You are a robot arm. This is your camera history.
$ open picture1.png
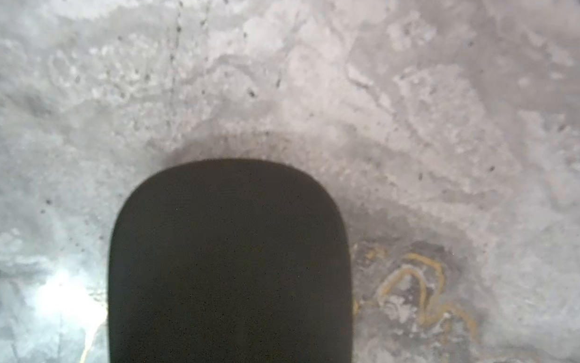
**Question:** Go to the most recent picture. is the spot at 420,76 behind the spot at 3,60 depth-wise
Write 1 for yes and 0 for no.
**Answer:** 1

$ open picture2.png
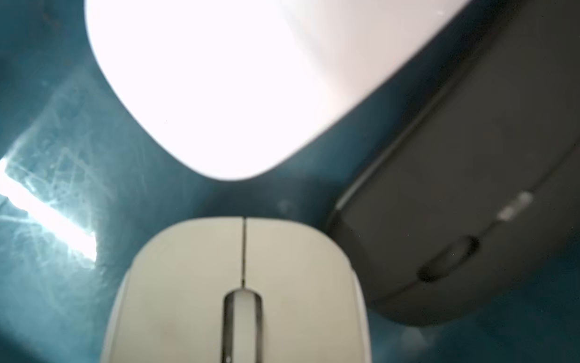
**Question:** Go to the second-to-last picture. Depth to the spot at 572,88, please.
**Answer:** ~10.0cm

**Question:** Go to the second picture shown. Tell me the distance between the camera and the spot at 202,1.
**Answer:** ~6.4cm

